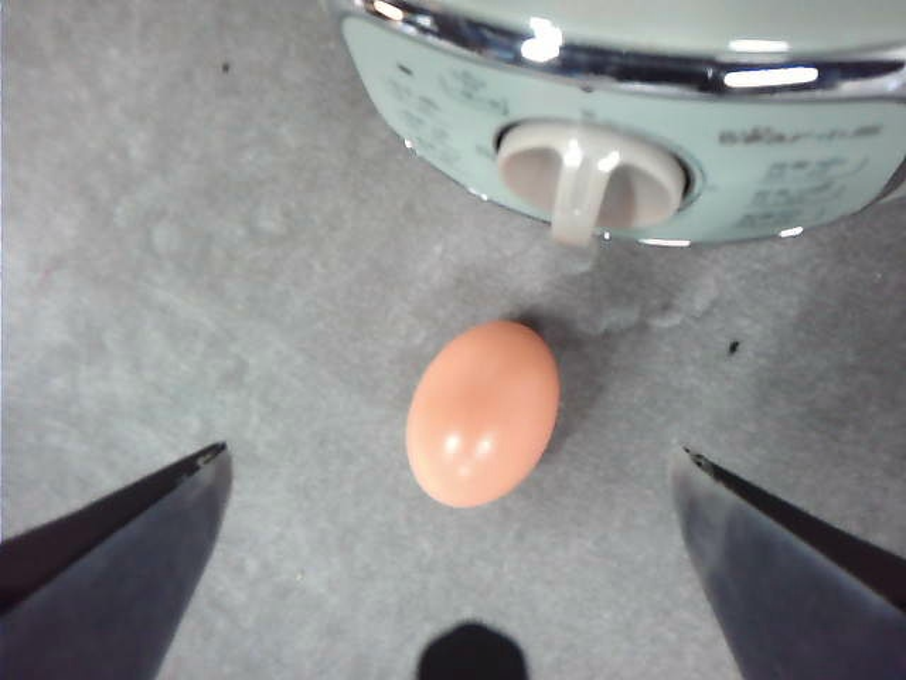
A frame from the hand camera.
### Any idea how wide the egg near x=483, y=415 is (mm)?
43

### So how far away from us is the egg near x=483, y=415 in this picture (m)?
0.181

